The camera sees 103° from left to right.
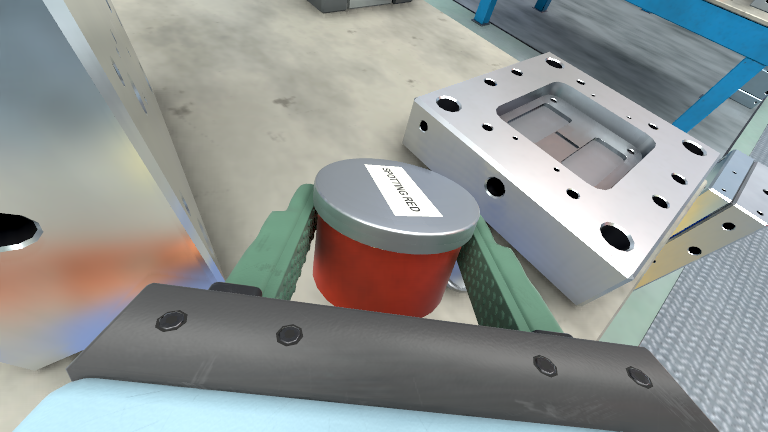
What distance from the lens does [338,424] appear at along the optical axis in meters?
0.04

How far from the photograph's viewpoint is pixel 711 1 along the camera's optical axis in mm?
1316

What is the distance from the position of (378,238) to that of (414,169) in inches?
2.59

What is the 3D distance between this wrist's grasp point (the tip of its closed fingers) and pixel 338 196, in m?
0.04

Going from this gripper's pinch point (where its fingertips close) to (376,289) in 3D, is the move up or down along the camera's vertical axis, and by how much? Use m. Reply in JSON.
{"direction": "down", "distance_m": 0.029}

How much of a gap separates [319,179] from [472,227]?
6.5 centimetres

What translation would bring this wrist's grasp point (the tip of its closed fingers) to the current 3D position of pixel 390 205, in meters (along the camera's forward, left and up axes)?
(-0.034, 0.000, 0.004)

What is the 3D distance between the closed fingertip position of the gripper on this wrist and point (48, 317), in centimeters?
20.1

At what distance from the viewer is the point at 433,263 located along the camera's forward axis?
0.391 feet

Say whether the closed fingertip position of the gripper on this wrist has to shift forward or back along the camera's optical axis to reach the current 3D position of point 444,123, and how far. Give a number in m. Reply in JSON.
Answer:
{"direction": "forward", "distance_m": 0.176}

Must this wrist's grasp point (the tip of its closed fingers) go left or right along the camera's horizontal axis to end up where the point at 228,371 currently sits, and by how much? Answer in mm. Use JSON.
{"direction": "left", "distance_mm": 27}

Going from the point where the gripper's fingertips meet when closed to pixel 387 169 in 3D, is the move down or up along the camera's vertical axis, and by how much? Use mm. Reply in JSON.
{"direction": "up", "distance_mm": 23}

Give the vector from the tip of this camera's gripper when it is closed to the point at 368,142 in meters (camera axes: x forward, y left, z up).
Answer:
(0.240, 0.022, 0.093)

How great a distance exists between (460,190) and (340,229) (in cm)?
6.5

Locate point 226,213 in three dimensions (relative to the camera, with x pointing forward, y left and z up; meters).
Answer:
(0.297, 0.152, 0.002)

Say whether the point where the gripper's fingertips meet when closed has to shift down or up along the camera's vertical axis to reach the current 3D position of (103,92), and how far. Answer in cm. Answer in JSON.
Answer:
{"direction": "up", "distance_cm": 4.4}

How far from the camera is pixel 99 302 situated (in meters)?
0.19

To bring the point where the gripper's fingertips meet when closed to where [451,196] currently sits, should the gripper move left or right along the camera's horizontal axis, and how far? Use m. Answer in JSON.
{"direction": "right", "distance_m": 0.028}

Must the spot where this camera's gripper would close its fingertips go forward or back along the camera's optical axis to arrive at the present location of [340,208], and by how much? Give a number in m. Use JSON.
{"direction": "back", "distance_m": 0.042}

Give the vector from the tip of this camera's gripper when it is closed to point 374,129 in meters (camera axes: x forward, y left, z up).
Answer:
(0.257, 0.015, 0.115)
